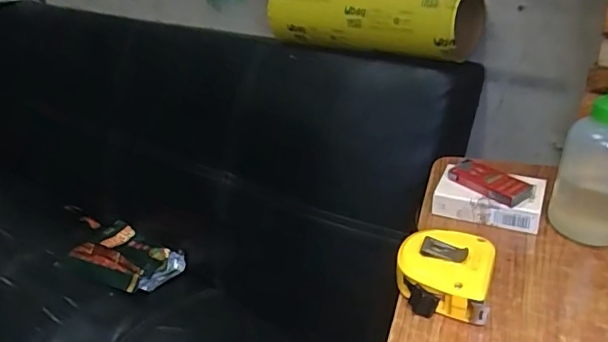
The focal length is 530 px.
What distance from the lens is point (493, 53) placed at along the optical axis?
711 millimetres

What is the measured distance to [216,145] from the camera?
1.033 meters

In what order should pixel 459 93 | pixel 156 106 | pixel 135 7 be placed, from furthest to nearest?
pixel 135 7
pixel 156 106
pixel 459 93

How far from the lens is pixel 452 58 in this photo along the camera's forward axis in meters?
0.674

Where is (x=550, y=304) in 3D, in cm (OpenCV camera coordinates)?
(17.4, 9.4, 37.2)

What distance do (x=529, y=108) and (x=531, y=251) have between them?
0.356 m

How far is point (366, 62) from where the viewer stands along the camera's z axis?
0.759 meters

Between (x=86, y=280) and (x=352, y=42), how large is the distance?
641 mm

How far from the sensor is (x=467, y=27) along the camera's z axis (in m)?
0.631

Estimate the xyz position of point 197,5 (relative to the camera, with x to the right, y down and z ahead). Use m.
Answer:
(-0.232, -0.361, 1.147)

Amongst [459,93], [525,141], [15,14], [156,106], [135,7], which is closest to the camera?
[459,93]

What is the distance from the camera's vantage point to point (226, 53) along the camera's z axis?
1009 mm

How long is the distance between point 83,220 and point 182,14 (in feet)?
1.708

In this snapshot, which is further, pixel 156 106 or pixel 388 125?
pixel 156 106

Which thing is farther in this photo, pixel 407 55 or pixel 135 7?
pixel 135 7

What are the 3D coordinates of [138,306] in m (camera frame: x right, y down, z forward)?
(-0.284, 0.232, 0.901)

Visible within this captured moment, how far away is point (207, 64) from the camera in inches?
40.54

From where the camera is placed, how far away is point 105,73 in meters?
1.167

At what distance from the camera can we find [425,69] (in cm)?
70.9

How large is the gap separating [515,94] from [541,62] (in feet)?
0.180

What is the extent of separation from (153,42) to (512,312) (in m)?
0.972

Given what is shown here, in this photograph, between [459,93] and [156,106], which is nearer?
[459,93]

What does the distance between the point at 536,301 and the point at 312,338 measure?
52.8 cm
